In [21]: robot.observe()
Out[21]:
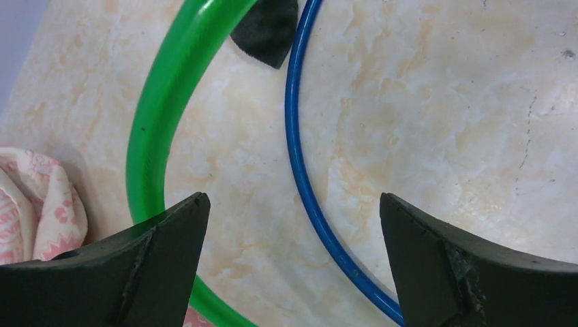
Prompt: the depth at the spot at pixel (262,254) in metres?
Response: 0.278 meters

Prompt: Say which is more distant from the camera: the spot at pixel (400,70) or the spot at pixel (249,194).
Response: the spot at pixel (249,194)

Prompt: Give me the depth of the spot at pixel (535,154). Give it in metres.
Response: 0.197 meters

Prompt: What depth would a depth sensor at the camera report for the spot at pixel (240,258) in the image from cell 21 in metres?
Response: 0.288 meters

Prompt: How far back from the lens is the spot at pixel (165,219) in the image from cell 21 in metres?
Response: 0.104 meters

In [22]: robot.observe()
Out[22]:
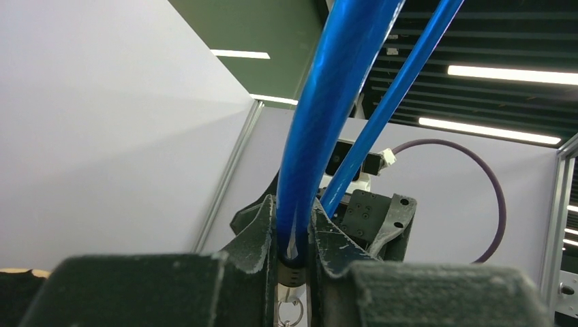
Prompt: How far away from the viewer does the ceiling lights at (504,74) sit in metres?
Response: 2.063 meters

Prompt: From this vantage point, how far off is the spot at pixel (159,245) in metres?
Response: 0.955 meters

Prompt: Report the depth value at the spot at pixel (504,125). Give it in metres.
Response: 2.713 meters

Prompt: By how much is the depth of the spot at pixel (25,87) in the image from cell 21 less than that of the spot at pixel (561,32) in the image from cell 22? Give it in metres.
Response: 1.346 meters

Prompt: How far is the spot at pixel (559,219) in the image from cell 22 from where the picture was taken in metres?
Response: 0.756 meters

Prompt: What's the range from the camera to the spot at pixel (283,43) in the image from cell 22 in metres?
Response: 2.775 meters

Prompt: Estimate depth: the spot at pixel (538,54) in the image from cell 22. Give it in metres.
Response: 1.906 meters

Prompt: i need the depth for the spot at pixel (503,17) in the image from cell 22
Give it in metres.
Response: 1.772 meters

